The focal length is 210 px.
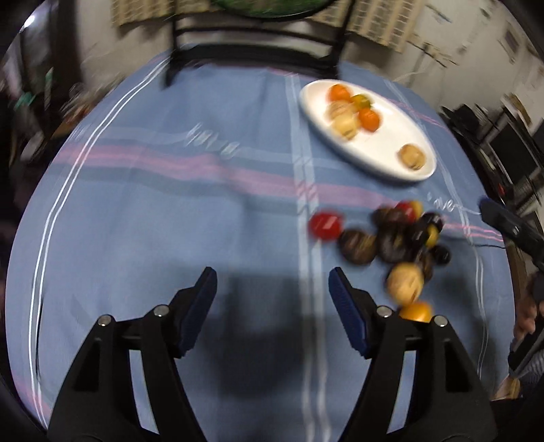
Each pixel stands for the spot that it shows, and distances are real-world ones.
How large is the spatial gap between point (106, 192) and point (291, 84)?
1.210 ft

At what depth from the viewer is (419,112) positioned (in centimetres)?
40.7

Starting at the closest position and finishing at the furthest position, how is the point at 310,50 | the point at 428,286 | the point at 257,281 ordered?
the point at 257,281 < the point at 428,286 < the point at 310,50

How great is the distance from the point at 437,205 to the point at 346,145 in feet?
0.647

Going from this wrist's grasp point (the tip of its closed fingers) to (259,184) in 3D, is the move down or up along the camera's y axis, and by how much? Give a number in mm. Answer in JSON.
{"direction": "up", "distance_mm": 67}

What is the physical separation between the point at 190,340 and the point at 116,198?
0.600 feet

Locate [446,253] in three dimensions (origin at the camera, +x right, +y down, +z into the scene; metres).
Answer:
(0.223, 0.048, 0.194)

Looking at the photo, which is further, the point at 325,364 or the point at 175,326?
the point at 325,364

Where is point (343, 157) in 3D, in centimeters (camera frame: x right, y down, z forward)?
(9.6, -7.8, 26.0)

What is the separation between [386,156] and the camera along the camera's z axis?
0.932 ft

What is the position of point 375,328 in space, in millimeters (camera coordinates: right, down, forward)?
(41, 45, 66)

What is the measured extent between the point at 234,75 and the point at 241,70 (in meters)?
0.037

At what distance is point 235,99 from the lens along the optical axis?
0.950 feet

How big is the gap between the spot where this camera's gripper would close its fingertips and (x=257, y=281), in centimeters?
4.4

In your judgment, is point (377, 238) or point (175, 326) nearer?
point (175, 326)

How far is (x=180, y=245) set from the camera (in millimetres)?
169

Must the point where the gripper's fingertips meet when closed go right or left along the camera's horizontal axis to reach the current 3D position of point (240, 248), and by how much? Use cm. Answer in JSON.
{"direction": "left", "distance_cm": 2.7}

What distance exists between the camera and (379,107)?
347 millimetres

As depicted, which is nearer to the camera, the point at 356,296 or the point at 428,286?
the point at 356,296

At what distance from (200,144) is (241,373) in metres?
0.236

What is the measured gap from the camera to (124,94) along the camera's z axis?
26.6 cm

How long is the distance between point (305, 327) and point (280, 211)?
0.113 metres

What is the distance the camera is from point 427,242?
0.674ft

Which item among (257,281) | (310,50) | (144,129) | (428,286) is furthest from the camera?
(310,50)

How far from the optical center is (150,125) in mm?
236

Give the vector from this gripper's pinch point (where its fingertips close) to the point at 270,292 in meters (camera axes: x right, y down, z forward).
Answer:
(-0.001, 0.029, 0.035)

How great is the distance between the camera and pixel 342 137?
0.268 m
